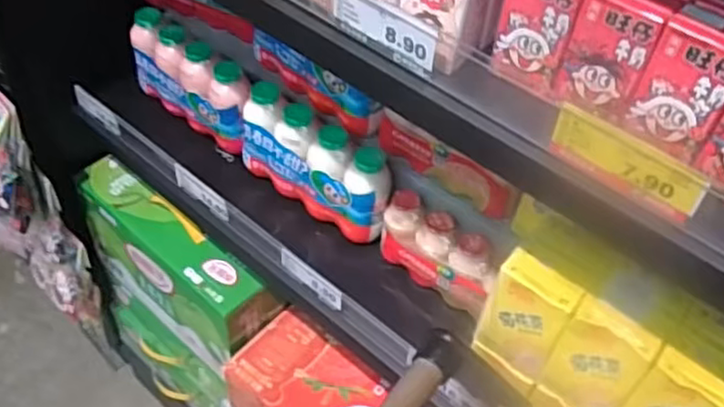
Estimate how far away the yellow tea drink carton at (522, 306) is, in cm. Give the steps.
Endpoints: (552, 267), (499, 364)
Physical span ≈ 9.2 cm
Span in pixels = √((552 - 499)² + (364 - 267)²) = 111 px
Focal length ≈ 700 px
Distance = focal length · physical span / span in pixels = 700 · 9.2 / 111 = 58.0 cm
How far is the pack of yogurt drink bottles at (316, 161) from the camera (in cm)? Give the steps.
Endpoints: (242, 115), (386, 205)
Physical span ≈ 19.9 cm
Span in pixels = √((386 - 242)² + (205 - 115)²) = 170 px
Distance = focal length · physical span / span in pixels = 700 · 19.9 / 170 = 81.9 cm
